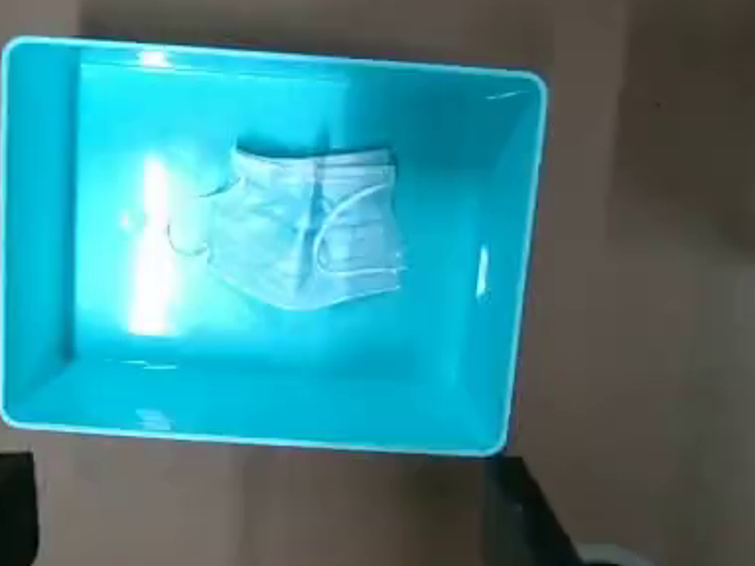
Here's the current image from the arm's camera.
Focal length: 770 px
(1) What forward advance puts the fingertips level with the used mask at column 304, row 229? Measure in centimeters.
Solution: 40.0 cm
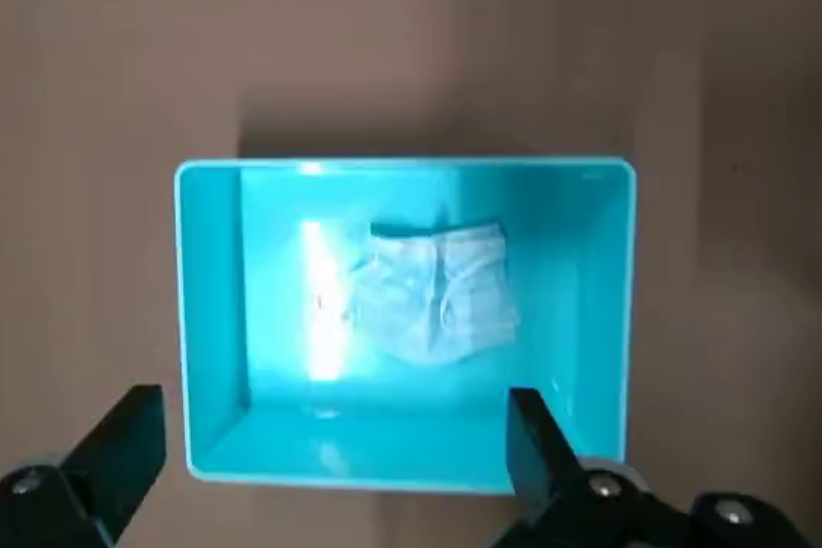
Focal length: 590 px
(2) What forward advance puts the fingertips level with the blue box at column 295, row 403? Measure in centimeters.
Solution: 35.9 cm
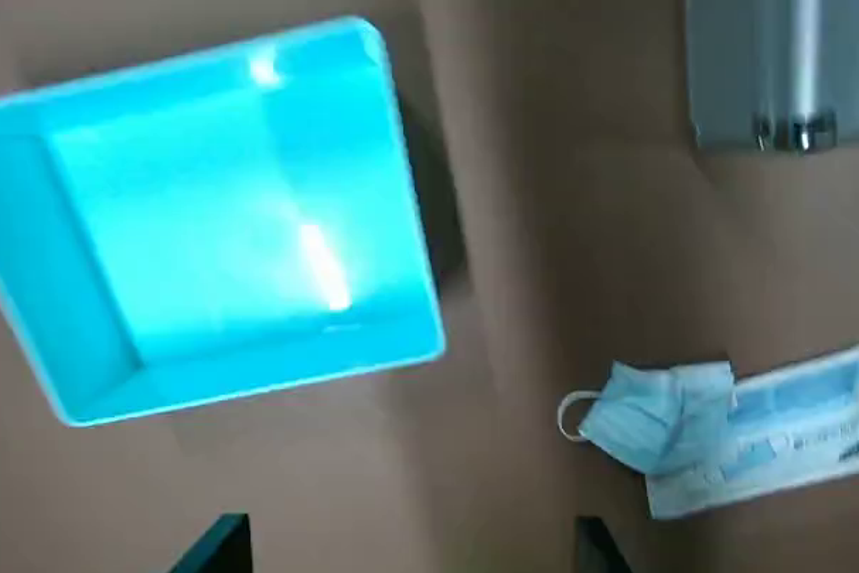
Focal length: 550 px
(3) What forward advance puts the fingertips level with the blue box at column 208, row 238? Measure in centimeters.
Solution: 35.1 cm
